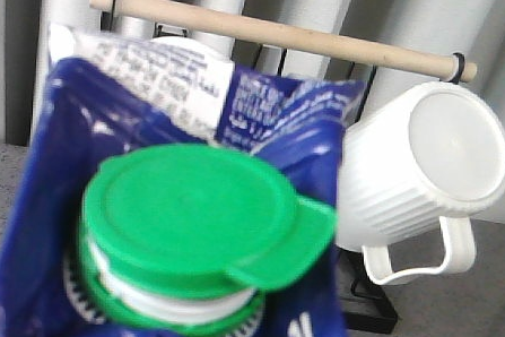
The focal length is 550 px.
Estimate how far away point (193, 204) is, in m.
0.07
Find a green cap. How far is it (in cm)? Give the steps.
Pixel: (189, 219)
Edges: (83, 221), (334, 221)
Size in pixels = 334 − 83 = 251 px
Real size ≈ 3.2 cm
Depth = focal length × real size ÷ size in pixels = 550 × 3.2 ÷ 251 = 7.0 cm
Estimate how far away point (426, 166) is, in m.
0.29
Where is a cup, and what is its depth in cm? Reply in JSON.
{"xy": [427, 161], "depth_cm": 29.0}
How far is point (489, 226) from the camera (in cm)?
56.8
